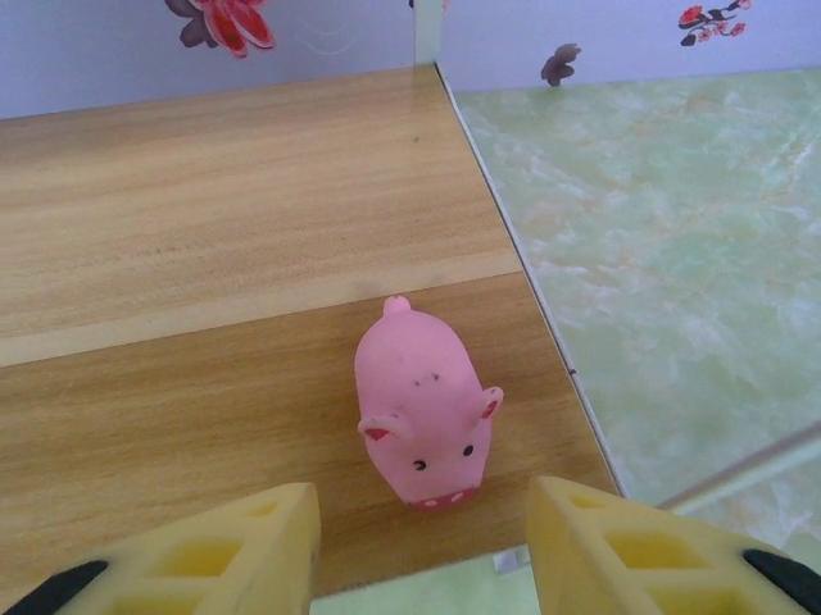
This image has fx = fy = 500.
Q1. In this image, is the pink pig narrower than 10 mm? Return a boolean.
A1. False

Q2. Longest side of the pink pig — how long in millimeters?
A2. 45 mm

